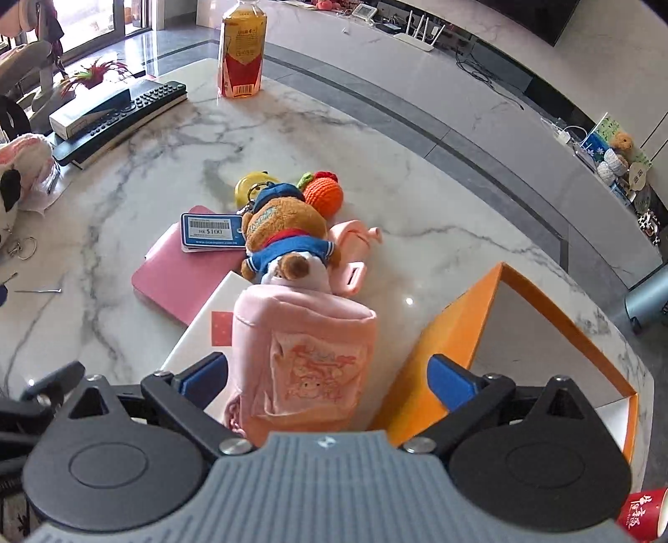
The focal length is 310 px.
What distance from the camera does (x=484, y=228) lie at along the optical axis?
0.385 metres

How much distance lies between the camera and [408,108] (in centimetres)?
134.3

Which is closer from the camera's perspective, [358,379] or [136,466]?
[136,466]

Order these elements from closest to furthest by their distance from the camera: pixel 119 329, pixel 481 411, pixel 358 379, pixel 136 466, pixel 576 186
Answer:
pixel 136 466 < pixel 481 411 < pixel 358 379 < pixel 119 329 < pixel 576 186

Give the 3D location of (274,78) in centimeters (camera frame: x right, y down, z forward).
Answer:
(-25.7, -96.1, 124.4)

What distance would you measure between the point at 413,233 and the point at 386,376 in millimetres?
169

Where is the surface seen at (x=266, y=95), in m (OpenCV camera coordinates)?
(-0.101, -0.298, 0.432)

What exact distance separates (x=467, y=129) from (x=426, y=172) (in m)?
1.195

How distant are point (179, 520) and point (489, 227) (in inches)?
17.58

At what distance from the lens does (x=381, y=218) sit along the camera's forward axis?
1.129 ft

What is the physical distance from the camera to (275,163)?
0.352 meters

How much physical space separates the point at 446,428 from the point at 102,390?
0.088 metres

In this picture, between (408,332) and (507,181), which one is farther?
(507,181)

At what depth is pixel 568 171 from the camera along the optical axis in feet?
3.608

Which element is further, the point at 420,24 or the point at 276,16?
the point at 276,16

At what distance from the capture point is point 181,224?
0.243 metres

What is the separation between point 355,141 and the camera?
41.0 cm

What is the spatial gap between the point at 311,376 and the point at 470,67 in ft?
5.575

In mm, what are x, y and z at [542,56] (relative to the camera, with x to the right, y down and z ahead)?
(1051, -1109, 957)

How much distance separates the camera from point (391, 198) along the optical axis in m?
0.365

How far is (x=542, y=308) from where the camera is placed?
18.7 centimetres

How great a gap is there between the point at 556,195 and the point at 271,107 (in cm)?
147.0

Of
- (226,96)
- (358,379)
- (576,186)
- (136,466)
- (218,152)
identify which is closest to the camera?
(136,466)
